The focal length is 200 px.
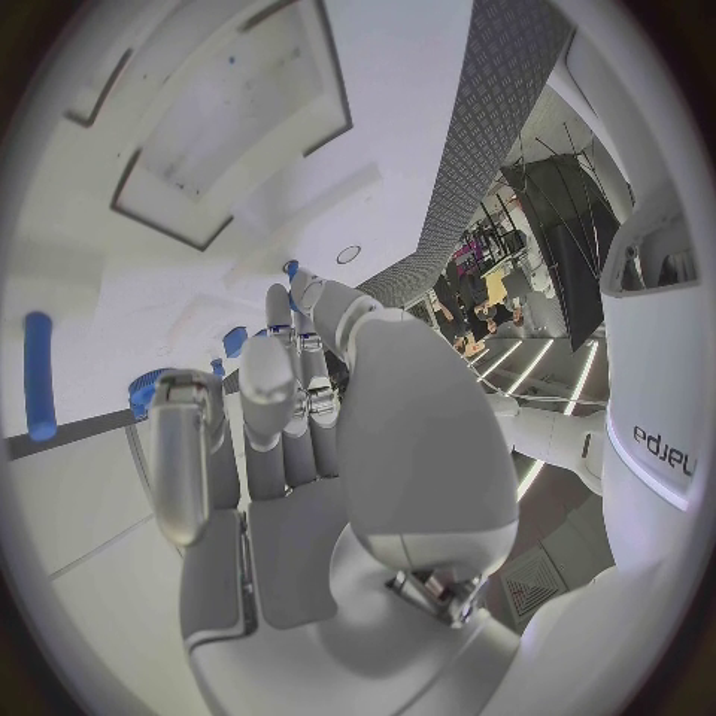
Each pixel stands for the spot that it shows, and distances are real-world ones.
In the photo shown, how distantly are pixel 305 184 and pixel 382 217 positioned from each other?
3.09 inches

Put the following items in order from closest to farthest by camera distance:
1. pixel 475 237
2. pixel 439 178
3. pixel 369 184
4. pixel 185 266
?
pixel 185 266
pixel 369 184
pixel 439 178
pixel 475 237

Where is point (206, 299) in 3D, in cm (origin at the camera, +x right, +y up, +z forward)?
(-9.8, 3.1, 11.3)

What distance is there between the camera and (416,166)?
104 millimetres

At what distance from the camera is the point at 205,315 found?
12.6cm

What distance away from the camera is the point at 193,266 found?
8.4 cm

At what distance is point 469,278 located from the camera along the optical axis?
2358mm

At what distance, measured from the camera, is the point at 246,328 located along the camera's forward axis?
7.07 inches

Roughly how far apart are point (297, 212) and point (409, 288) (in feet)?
1.31

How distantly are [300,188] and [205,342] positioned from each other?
0.478 feet

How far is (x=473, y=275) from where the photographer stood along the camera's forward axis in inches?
91.54

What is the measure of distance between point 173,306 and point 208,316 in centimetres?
3.3

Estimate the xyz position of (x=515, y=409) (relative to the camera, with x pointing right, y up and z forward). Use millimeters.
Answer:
(374, -96, 361)

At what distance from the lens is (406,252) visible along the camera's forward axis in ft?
0.77

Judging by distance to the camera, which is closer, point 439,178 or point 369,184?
point 369,184

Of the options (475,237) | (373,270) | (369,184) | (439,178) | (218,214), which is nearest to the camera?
(218,214)

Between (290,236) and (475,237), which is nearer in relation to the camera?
(290,236)

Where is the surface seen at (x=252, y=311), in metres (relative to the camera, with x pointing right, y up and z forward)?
(-0.084, 0.032, 0.160)

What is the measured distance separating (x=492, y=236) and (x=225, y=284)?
3239 millimetres

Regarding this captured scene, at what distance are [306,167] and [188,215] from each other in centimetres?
5.1

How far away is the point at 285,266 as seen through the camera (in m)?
0.13

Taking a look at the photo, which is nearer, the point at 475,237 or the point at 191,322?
the point at 191,322

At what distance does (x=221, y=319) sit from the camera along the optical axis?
0.472 feet
